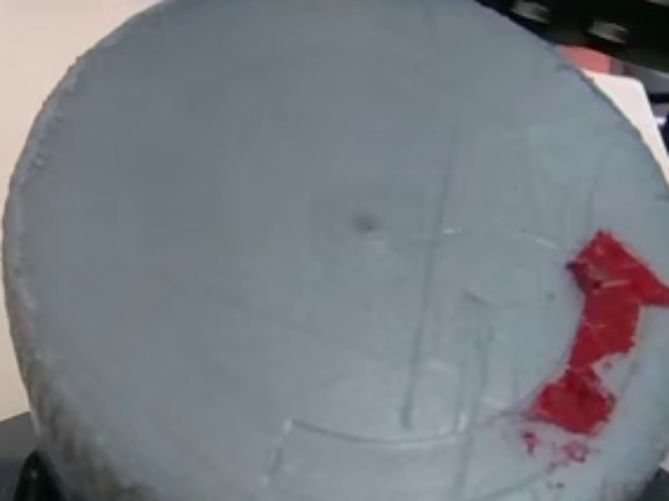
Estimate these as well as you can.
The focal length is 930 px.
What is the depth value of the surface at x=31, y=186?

6.3 centimeters

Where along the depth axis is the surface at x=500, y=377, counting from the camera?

6.2 centimeters

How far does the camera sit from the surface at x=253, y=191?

6.6 centimeters

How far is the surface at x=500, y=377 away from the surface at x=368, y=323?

0.9 centimeters

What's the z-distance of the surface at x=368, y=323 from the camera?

6.2 centimeters

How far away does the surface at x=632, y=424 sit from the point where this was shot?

6.3 centimeters

